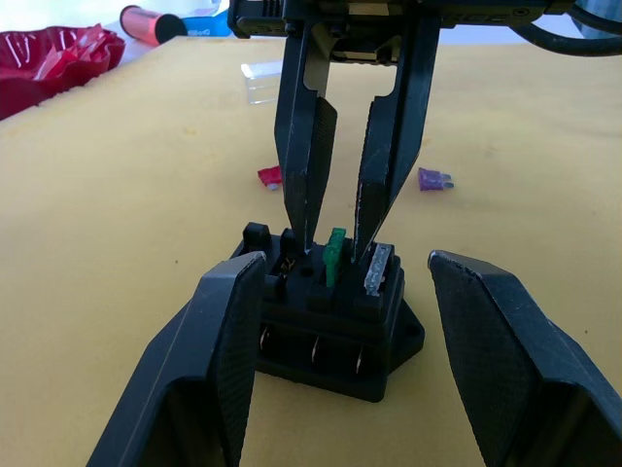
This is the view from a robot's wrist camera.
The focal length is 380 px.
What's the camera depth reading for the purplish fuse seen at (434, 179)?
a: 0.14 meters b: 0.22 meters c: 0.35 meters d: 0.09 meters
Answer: b
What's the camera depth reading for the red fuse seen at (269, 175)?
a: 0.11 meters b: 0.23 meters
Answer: b
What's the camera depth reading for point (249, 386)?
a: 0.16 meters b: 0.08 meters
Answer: b
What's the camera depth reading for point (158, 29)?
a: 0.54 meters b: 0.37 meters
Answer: a
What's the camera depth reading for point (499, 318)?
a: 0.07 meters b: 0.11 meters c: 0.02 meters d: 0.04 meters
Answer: a
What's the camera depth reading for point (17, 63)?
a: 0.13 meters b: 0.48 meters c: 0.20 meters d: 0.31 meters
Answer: b
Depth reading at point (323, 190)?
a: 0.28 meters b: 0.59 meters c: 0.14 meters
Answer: c
